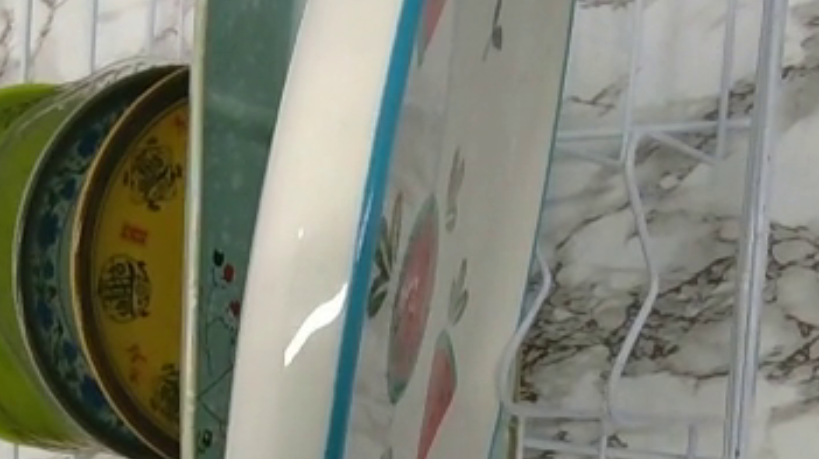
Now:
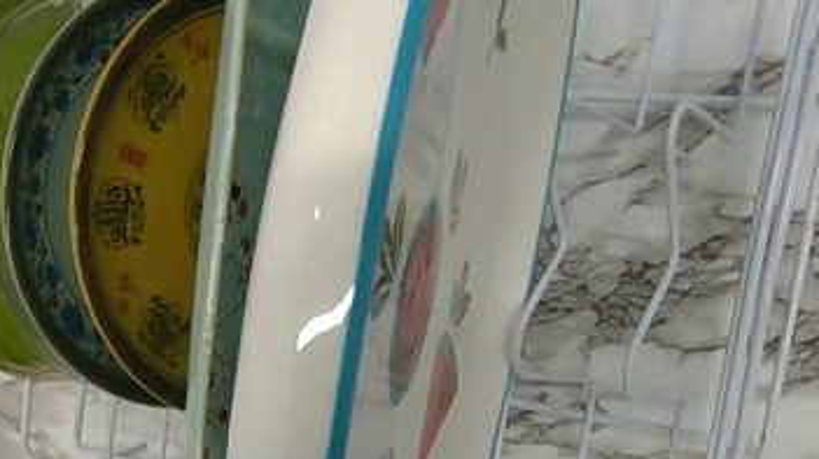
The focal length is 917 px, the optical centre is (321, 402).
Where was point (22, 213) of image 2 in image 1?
[35, 295]
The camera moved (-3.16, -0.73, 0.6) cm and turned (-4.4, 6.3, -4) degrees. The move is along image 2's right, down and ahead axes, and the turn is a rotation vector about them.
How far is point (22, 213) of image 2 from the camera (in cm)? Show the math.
In image 1: (35, 295)
Lens distortion: small
With the camera's turn undone = (35, 295) rotated by (4.4, -6.3, 4) degrees = (-73, 192)
Disparity in x = -73 − 22 = -95 px
Pixels from centre = -73 − 321 = -394 px
Depth = (focal length × move right − pixels from centre × move ahead) ÷ disparity = (917 × (-3.16) − (-394) × 0.6) ÷ (-95) = (-2897.72 − (-236.4)) ÷ (-95) = -2661.32 ÷ (-95) = 28.0 cm
